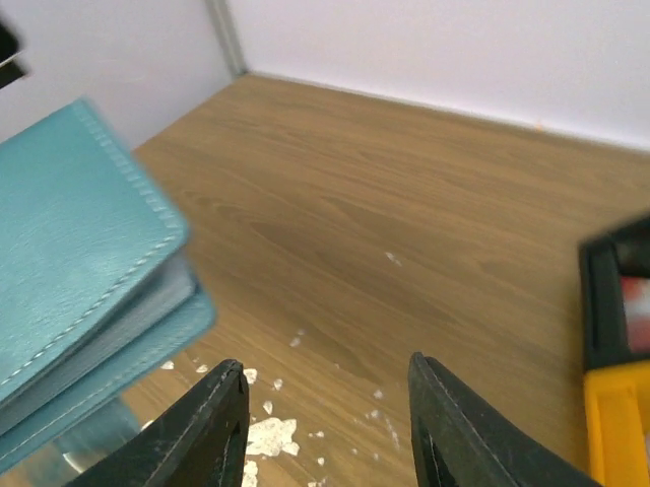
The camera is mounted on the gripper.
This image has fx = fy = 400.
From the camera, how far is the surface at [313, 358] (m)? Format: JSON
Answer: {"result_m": 0.333}
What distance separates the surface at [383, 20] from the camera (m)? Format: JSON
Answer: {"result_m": 0.532}
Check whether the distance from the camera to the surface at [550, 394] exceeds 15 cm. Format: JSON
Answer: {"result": true}
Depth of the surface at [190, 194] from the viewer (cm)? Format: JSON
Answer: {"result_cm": 51.6}
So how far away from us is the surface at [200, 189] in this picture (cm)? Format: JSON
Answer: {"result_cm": 51.9}
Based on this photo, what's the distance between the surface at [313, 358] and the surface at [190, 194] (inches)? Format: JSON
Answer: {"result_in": 11.6}
